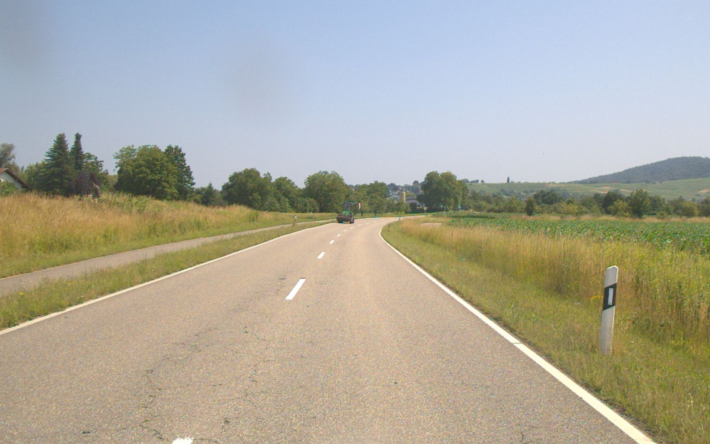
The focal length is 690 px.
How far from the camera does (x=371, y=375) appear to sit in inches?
260

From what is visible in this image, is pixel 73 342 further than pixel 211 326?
No

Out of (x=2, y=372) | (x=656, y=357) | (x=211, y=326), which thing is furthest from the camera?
(x=211, y=326)

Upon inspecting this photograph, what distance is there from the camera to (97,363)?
276 inches

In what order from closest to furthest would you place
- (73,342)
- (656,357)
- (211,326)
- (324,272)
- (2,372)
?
1. (2,372)
2. (656,357)
3. (73,342)
4. (211,326)
5. (324,272)

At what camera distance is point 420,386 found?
625 centimetres

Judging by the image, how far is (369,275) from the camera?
17586 millimetres

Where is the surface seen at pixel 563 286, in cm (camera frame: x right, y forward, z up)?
(422, 1384, -124)

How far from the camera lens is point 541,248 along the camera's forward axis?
16.7 metres

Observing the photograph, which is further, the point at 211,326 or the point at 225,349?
the point at 211,326

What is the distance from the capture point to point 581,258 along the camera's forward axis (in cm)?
1321

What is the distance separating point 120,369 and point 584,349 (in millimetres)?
4886

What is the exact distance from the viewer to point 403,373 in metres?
6.68

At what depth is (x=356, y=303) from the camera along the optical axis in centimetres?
1211

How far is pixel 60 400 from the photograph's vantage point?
18.5 feet

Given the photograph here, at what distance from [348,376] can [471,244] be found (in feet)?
61.9

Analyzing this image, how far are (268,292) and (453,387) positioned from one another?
7.60m

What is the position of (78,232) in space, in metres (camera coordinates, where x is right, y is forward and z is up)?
(-10.64, 26.76, -0.36)

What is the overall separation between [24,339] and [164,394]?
330cm

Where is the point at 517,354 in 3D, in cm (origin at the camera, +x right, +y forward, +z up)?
(182, 764, -141)

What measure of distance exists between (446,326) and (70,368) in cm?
501

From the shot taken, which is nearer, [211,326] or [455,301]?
[211,326]

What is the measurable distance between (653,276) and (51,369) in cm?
905
